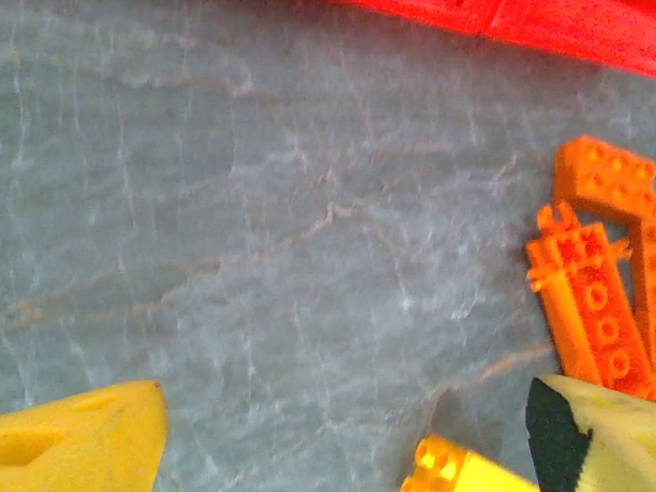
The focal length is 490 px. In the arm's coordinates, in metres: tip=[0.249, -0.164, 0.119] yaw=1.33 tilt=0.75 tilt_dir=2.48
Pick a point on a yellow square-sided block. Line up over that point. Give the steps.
Yellow square-sided block: pixel (453, 484)
Going straight down, the gripper lands at: (250, 367)
Gap right in the image ≈ 0.070 m
Gap up in the image ≈ -0.042 m
Image right, in the arm's axes = (cos(yaw), sin(yaw)) = (cos(1.33), sin(1.33)) = (0.238, 0.971)
Image up, in the arm's axes = (-sin(yaw), cos(yaw)) = (-0.971, 0.238)
Move = gap right × image right + gap up × image up = 0.070 × (0.238, 0.971) + (-0.042) × (-0.971, 0.238) = (0.057, 0.058) m
Goal = tip + move = (0.249, -0.164) + (0.057, 0.058) = (0.306, -0.106) m
Length of the move = √(0.057² + 0.058²) = 0.081 m
Already lined up (within 0.02 m)? 0.081 ≥ 0.02, so no
